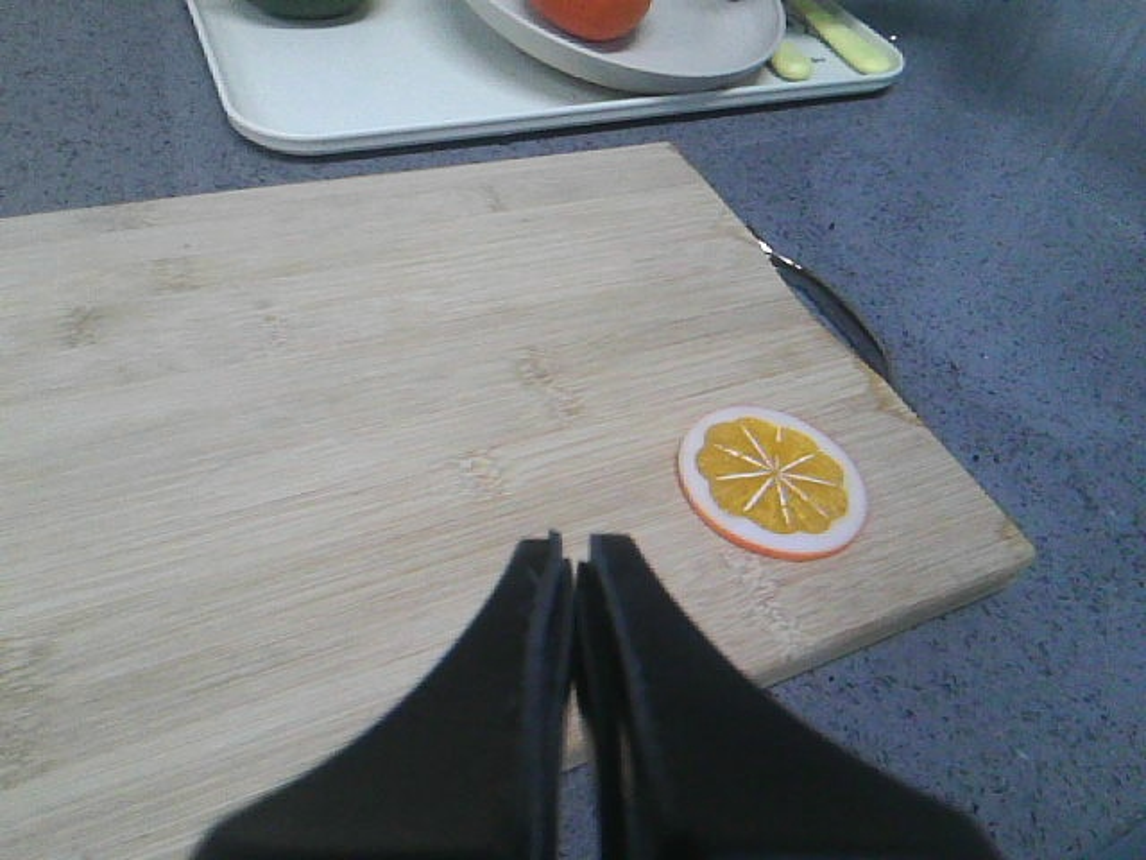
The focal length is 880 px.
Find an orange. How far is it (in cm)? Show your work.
Location: (765, 479)
Edge pixels: (684, 439), (860, 527)
Apparent size = √((860 - 684)² + (527 - 439)²) = 197 px
Actual size ≈ 5.8 cm
Distance = focal length · actual size / apparent size = 880 · 5.8 / 197 = 25.9 cm
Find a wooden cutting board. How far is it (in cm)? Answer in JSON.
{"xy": [296, 407], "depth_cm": 26.9}
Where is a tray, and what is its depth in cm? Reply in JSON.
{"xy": [403, 72], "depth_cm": 44.4}
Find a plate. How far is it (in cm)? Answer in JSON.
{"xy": [693, 45], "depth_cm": 51.5}
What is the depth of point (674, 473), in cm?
27.1
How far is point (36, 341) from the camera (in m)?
0.271
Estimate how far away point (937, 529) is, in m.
0.269
